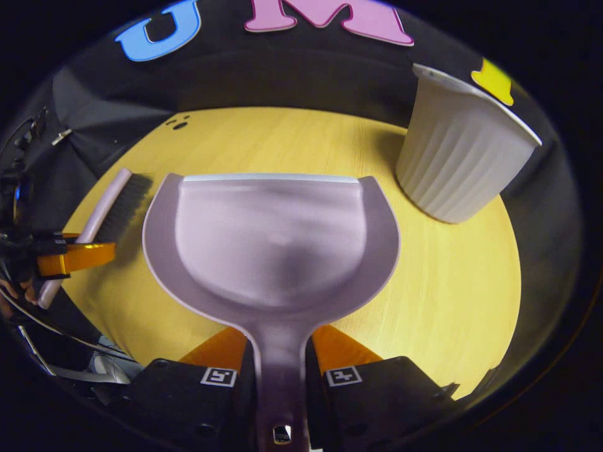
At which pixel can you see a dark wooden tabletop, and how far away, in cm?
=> Not in this picture.
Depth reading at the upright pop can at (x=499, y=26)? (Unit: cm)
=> Not in this picture.
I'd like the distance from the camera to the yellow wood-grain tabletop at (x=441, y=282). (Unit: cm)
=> 24 centimeters.
